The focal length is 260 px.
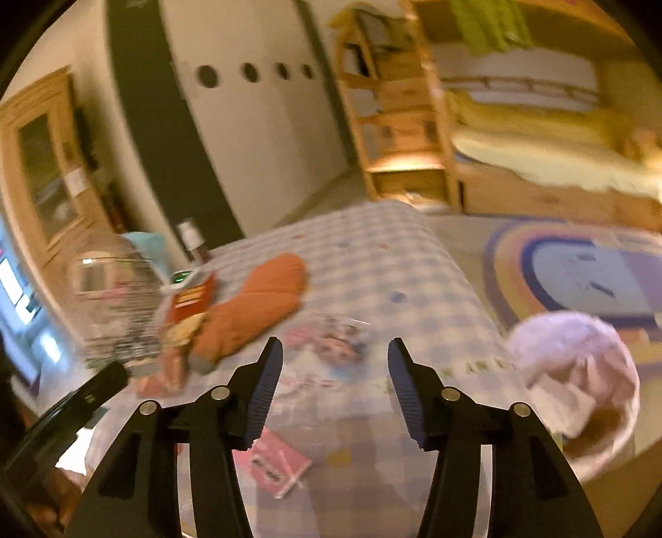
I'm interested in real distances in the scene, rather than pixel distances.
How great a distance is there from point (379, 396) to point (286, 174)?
67.32 inches

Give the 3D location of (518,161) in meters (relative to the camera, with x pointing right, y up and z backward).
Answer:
(0.822, 0.536, -0.826)

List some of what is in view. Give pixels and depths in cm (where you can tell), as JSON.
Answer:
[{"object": "pink-lined bin", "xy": [579, 372]}, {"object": "clear doll packet", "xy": [331, 339]}, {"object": "rug", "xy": [579, 269]}, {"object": "pink card", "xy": [273, 464], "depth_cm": 13.2}]

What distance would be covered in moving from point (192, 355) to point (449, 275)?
0.873 ft

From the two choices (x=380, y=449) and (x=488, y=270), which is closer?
(x=380, y=449)

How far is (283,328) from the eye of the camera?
0.238 m

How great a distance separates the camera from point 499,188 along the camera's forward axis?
0.966 meters

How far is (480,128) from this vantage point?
124.6 centimetres

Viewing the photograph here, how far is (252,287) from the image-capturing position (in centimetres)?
26.4

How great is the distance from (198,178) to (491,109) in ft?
7.141

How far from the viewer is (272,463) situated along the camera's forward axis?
132mm

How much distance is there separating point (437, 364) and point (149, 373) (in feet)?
0.686

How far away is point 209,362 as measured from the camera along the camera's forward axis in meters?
0.211

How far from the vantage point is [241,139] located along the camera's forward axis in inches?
48.45

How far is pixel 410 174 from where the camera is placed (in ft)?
4.178

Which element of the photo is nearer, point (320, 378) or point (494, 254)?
point (320, 378)

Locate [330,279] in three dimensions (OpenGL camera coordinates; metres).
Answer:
(-0.004, 0.002, -0.282)

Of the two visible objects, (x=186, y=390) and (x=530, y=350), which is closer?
(x=186, y=390)
